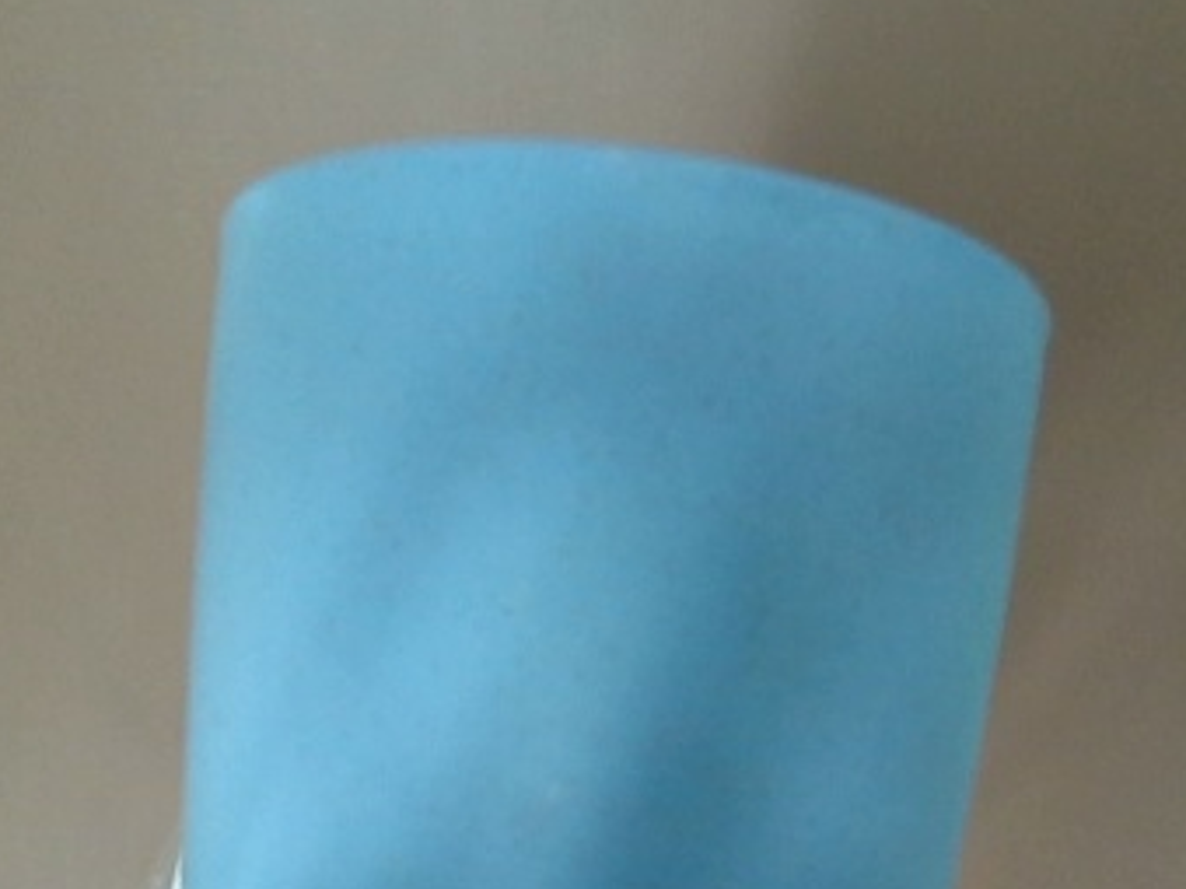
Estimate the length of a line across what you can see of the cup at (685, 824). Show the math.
True size ≈ 7.0 cm
Edge pixels: (186, 788), (960, 845)
Size in pixels = √((960 - 186)² + (845 - 788)²) = 776 px
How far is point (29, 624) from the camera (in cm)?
45.9
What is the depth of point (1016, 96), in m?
0.385
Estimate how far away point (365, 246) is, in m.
0.100
